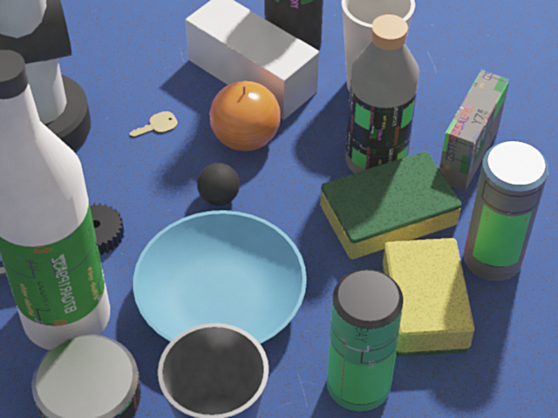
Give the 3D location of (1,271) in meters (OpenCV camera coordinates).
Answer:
(-0.245, 0.055, 1.017)

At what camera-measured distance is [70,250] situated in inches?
34.76

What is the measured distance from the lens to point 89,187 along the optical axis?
1093 millimetres

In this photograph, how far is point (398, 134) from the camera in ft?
3.45

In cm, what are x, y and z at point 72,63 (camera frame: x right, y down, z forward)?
(-21.4, -15.2, 119.7)

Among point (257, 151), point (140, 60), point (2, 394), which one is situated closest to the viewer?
point (2, 394)

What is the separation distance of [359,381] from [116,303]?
23.8 cm

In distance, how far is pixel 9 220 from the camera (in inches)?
33.14

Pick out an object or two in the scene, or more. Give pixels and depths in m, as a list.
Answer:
- key (158,124): 1.139 m
- can (505,210): 0.944 m

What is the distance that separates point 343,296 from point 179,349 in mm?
138

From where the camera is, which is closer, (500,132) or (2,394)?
(2,394)

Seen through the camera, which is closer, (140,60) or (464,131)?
(464,131)

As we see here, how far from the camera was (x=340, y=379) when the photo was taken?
0.91 meters

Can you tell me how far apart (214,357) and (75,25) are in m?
0.47

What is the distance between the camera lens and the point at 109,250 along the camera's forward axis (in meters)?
1.05

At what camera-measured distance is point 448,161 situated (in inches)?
42.11

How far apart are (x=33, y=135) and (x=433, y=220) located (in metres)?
0.40

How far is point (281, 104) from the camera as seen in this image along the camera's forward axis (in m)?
1.13
